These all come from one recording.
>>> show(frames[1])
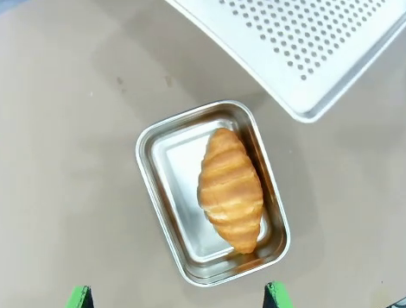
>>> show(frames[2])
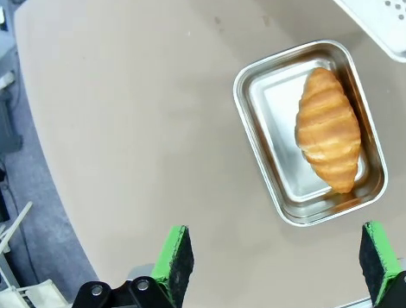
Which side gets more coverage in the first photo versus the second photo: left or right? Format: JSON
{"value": "right"}

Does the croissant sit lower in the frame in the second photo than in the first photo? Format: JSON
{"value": "no"}

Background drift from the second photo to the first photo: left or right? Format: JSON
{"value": "left"}

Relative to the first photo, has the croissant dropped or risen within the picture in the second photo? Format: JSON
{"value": "risen"}

